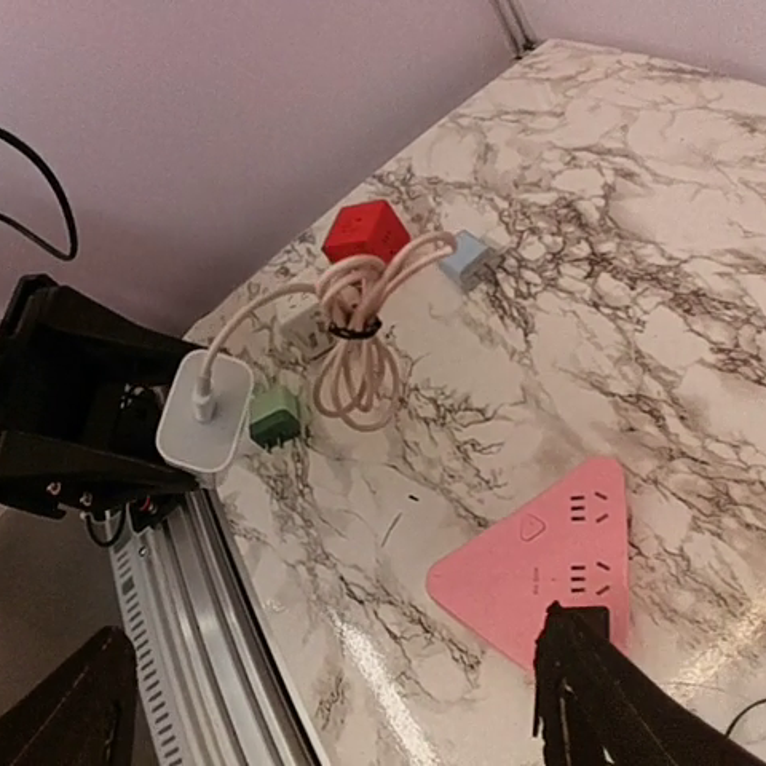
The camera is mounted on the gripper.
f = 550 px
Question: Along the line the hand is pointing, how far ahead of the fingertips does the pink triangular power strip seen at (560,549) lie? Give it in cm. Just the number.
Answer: 14.5

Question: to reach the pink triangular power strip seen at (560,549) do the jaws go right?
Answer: Yes.

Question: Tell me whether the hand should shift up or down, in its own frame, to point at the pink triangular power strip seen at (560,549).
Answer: down

